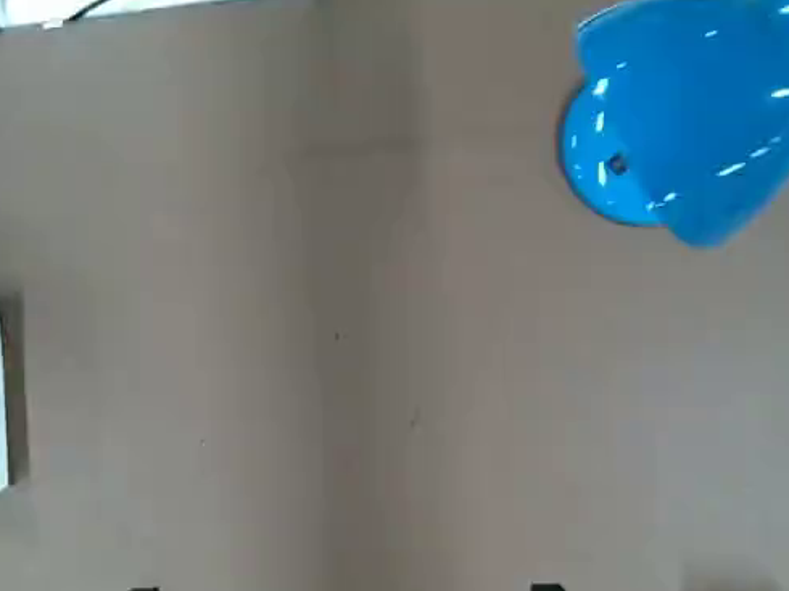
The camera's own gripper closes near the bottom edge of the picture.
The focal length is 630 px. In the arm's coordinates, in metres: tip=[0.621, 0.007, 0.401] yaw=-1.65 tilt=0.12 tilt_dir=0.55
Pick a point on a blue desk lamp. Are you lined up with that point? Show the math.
Blue desk lamp: pixel (707, 121)
Going straight down, the gripper lands at: (410, 425)
Gap right in the picture ≈ 0.125 m
Gap up in the picture ≈ 0.145 m
Picture right, in the arm's axes = (cos(yaw), sin(yaw)) = (cos(-1.65), sin(-1.65)) = (-0.079, -0.997)
Picture up, in the arm's axes = (-sin(yaw), cos(yaw)) = (0.997, -0.079)
Move = gap right × picture right + gap up × picture up = 0.125 × (-0.079, -0.997) + 0.145 × (0.997, -0.079) = (0.135, -0.136) m
New position = tip + move = (0.621, 0.007) + (0.135, -0.136) = (0.756, -0.129) m
Distance to move = √(0.135² + (-0.136)²) = 0.192 m
Lined up (within 0.02 m)? 0.192 ≥ 0.02, so no
